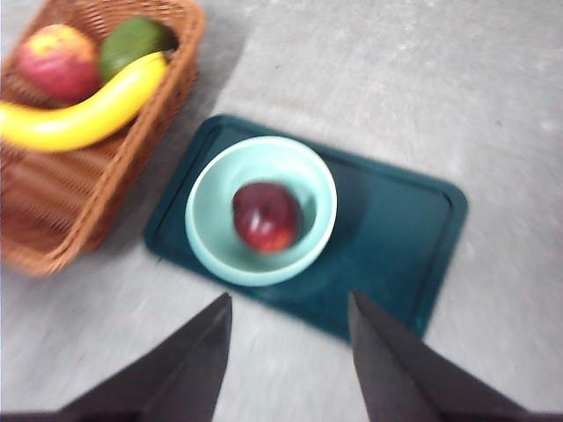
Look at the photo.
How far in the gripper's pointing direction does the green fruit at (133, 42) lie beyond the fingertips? 31 cm
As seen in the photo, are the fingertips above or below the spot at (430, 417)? above
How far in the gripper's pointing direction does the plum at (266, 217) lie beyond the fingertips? 18 cm
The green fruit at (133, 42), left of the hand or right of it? left
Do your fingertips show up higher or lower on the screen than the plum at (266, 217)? lower
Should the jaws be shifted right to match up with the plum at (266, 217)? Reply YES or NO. NO
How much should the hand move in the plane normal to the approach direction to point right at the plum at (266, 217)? 2 cm left; 4 cm down
